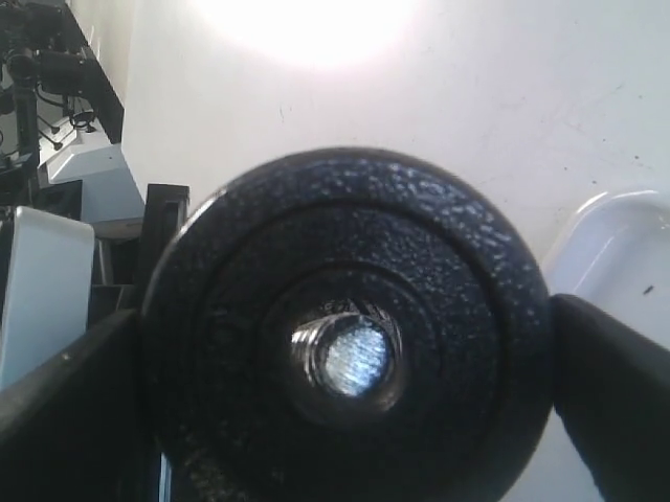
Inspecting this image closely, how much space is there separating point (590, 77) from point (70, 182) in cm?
157.0

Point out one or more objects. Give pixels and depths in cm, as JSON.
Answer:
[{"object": "black plate", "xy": [345, 235], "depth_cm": 8.9}]

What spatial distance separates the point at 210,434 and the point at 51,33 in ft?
5.246

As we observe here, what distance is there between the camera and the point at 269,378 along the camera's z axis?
9.0 cm

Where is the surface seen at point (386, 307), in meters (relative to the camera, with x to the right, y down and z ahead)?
(0.009, 0.014, 0.090)

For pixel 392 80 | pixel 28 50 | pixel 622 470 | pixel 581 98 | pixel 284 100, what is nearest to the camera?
pixel 622 470

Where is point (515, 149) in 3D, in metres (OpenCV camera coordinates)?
(0.082, -0.036, 0.235)

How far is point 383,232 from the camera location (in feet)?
0.292

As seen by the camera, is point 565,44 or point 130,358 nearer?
point 130,358

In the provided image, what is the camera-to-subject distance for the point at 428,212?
8.9cm

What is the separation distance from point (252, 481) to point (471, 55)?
243mm

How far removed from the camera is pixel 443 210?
0.291 feet

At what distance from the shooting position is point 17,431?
63mm

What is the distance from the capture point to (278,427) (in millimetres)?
76

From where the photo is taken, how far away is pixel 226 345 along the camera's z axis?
9.0 centimetres

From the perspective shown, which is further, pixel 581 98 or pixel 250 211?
pixel 581 98

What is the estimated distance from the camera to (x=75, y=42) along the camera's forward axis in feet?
4.455

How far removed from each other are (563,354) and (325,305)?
44mm
